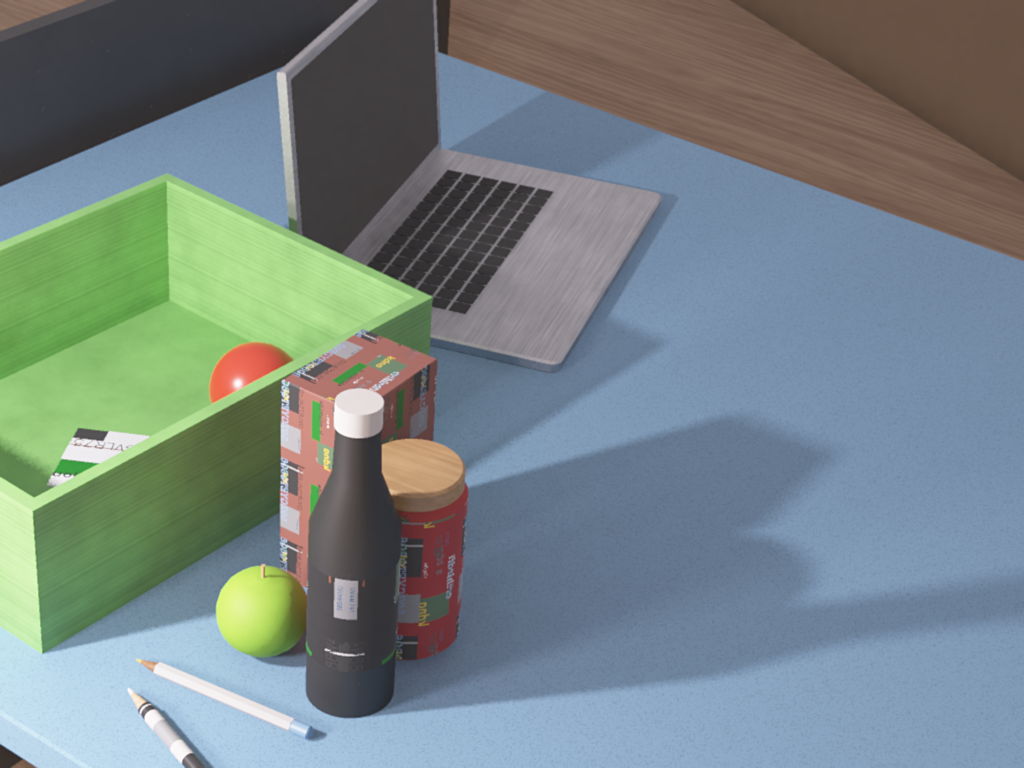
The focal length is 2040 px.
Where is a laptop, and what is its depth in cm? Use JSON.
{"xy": [444, 207], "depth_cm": 196.7}
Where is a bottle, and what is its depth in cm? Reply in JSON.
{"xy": [353, 570], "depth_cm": 129.2}
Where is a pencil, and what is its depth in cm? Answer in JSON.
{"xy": [229, 699], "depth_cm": 135.4}
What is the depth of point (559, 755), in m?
1.341
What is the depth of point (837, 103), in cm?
414.4
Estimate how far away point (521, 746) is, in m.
1.345
